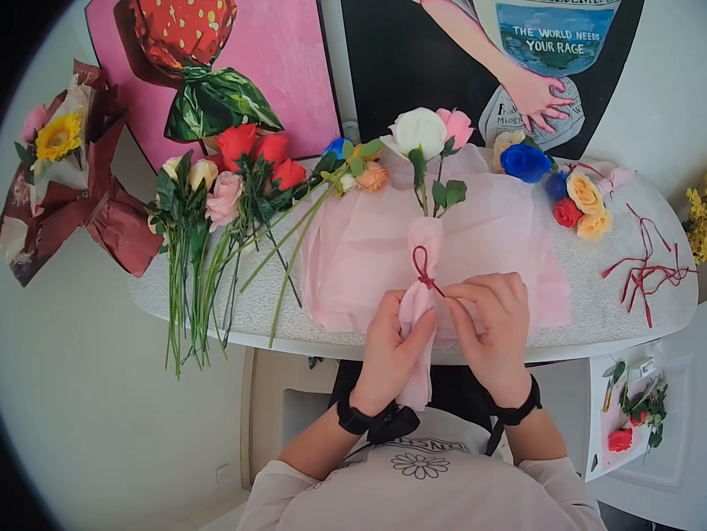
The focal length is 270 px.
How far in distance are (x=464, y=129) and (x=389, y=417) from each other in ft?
1.164

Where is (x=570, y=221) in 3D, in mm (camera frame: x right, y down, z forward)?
(336, -73, 322)

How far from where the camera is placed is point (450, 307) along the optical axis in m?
0.256

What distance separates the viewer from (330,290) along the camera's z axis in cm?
33.8

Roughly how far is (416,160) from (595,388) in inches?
30.19

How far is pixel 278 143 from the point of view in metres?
0.393

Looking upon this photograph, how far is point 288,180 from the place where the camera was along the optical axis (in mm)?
413

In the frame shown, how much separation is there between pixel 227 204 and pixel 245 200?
0.030 m

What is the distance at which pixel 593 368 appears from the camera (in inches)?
19.14

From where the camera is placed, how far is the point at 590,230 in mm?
305

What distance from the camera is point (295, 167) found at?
416mm

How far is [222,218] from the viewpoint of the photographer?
399 mm

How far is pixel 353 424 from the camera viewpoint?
0.876ft

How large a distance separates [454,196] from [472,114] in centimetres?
22.5

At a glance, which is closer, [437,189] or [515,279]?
[515,279]

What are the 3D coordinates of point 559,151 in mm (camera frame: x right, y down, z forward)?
(404, -237, 394)

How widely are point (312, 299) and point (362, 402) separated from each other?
14.3 centimetres

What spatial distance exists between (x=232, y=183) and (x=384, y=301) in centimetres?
31.2

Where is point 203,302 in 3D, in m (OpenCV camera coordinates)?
(-0.241, 0.056, 0.384)
